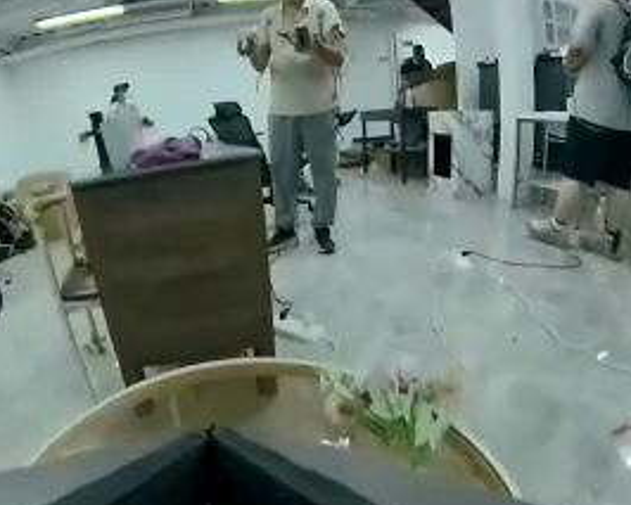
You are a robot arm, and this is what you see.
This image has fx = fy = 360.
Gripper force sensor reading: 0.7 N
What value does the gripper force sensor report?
0.7 N

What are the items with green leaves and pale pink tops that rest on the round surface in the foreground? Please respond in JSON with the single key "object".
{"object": "flowers"}

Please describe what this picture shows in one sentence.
The picture shows an indoor room with white walls and a shiny floor, where several people are present among desks, chairs and cables, with a round table bearing flowers in the foreground.

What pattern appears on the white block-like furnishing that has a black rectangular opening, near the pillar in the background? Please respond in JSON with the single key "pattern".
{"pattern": "grey marble veining"}

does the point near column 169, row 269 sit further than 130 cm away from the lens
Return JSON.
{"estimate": false}

